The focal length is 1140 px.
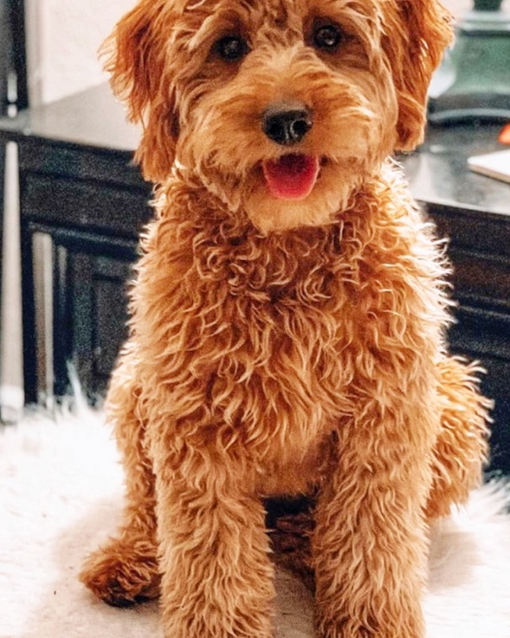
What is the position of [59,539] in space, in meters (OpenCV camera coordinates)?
(-0.21, 0.24, 1.24)

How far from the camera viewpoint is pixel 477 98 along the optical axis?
1.54 meters

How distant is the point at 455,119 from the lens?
1.55 metres

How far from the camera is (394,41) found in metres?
0.94

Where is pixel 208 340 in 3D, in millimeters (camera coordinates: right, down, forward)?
(-40, 18, 975)

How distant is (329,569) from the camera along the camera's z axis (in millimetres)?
1079

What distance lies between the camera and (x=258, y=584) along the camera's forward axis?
1.04 m

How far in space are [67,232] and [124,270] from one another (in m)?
0.09

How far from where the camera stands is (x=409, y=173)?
1.38 meters

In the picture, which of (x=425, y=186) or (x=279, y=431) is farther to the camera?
(x=425, y=186)

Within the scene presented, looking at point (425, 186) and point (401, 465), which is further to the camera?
point (425, 186)

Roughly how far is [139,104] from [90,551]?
503 mm

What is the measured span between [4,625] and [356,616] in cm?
34

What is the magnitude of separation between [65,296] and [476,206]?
64cm

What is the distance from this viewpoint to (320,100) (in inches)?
34.1

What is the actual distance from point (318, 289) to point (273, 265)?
4cm

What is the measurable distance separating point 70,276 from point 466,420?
2.16 feet

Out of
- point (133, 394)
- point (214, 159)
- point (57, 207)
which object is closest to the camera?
point (214, 159)

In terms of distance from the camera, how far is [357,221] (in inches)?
39.0

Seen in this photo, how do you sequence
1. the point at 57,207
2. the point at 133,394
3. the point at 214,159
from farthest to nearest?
1. the point at 57,207
2. the point at 133,394
3. the point at 214,159

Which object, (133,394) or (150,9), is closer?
(150,9)

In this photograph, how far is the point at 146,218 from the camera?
1483 mm

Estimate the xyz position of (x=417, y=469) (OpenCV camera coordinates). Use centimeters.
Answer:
(15, 14, 105)
